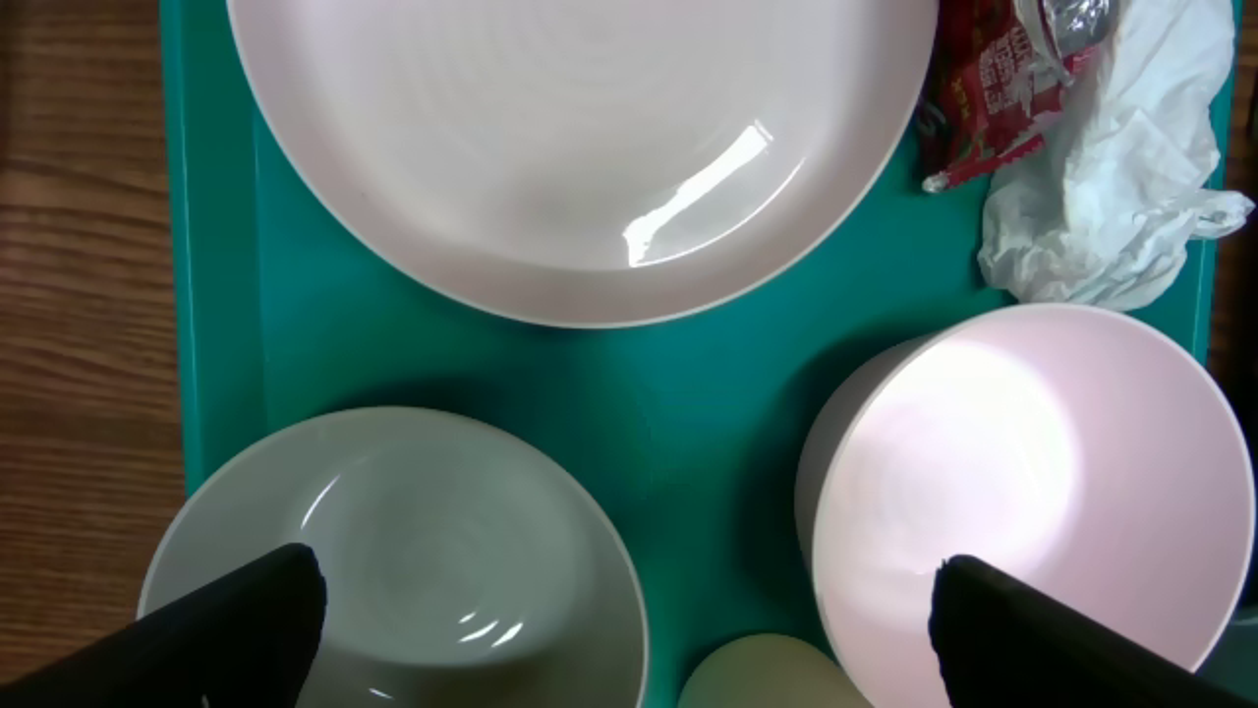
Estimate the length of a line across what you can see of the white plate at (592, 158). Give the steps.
True span ≈ 15.7 cm
Edge pixels: (293, 163), (885, 163)
Span in the image = 885 − 293 = 592 px
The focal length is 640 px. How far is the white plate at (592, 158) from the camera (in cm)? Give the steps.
Depth = focal length × true span ÷ span in the image = 640 × 15.7 ÷ 592 = 17.0 cm
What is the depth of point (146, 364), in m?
0.19
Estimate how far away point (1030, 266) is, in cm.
18.6
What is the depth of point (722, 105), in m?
0.19
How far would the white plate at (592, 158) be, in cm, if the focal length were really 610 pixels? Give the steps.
Depth = focal length × true span ÷ span in the image = 610 × 15.7 ÷ 592 = 16.2 cm
